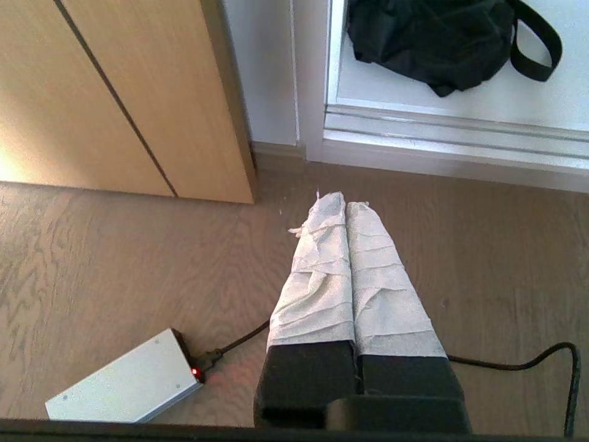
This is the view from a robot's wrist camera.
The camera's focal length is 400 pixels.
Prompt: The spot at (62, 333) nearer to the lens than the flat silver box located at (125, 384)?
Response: Nope

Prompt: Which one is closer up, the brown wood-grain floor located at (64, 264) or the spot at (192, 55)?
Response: The spot at (192, 55)

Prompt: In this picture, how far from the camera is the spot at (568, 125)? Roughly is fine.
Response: Roughly 80 cm

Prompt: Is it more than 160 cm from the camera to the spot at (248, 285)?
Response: Nope

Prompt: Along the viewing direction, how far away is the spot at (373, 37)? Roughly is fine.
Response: Roughly 79 cm

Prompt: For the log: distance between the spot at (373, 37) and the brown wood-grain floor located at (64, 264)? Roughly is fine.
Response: Roughly 76 cm

